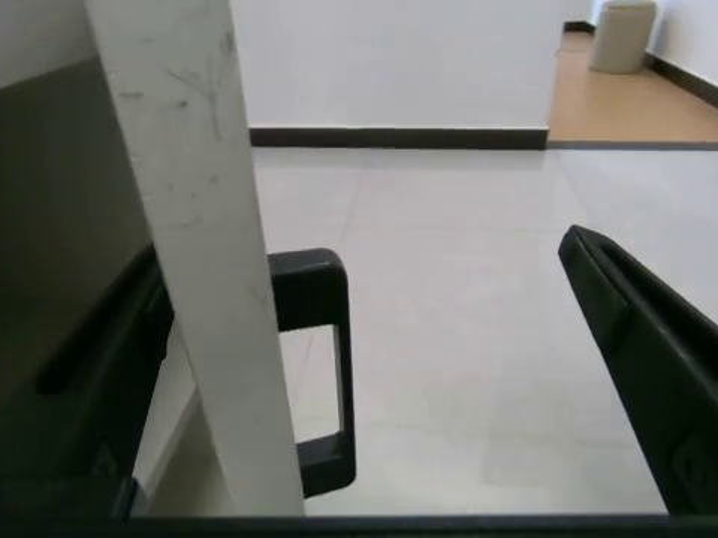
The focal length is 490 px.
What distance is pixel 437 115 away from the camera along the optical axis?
1.533 metres

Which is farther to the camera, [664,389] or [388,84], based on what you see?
[388,84]

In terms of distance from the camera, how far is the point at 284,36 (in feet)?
4.674

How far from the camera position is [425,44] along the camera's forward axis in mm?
1426

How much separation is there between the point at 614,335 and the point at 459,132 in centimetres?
153.7

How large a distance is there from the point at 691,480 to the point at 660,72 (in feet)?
8.776

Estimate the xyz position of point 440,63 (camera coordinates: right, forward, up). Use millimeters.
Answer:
(240, 1460, 610)

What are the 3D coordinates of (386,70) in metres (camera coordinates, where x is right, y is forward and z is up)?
(0.081, 1.473, 0.595)

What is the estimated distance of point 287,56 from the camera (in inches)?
56.63

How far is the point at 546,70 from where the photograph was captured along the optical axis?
148.9 cm

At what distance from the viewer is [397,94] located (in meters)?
1.504

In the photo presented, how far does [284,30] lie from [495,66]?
0.634m

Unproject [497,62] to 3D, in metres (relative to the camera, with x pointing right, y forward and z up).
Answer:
(0.410, 1.469, 0.617)

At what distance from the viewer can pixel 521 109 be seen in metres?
1.566

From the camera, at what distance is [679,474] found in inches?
3.48

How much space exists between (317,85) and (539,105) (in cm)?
70.0

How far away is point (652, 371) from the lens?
9.3 centimetres

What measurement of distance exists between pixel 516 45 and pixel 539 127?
0.280 meters

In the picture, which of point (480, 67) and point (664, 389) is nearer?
point (664, 389)
